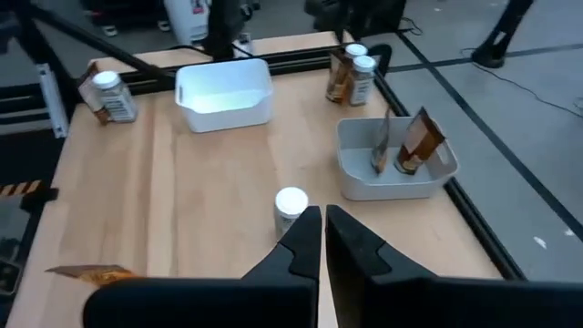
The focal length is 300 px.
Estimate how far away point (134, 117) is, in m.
0.650
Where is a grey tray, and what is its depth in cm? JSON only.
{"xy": [365, 186], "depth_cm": 49.3}
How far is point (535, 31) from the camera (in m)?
2.585
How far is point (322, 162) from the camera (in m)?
0.589
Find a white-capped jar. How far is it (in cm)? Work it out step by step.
Position in the image: (120, 106)
Edge pixels: (103, 72), (128, 121)
Size in pixels = sqrt((128 - 103)^2 + (121 - 72)^2) = 55 px
Physical size ≈ 10.9 cm
Distance = focal length * physical size / size in pixels = 300 * 10.9 / 55 = 59.5 cm
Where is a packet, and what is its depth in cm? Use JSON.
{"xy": [424, 138], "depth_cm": 50.5}
